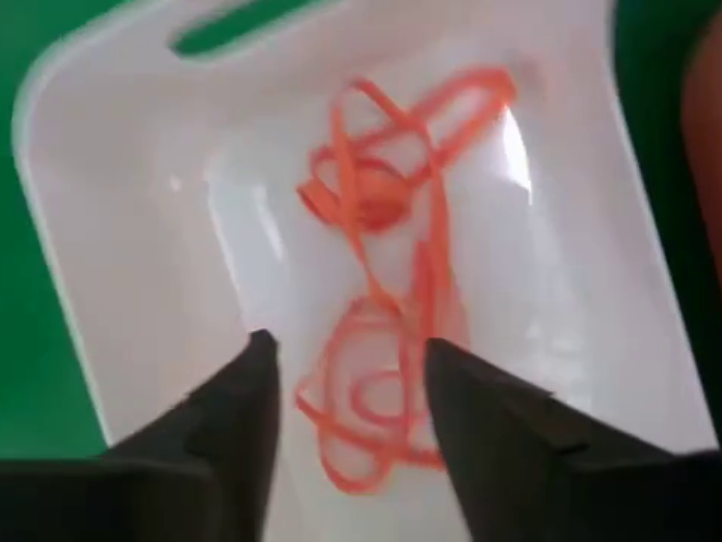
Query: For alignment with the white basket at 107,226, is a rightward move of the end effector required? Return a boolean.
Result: false
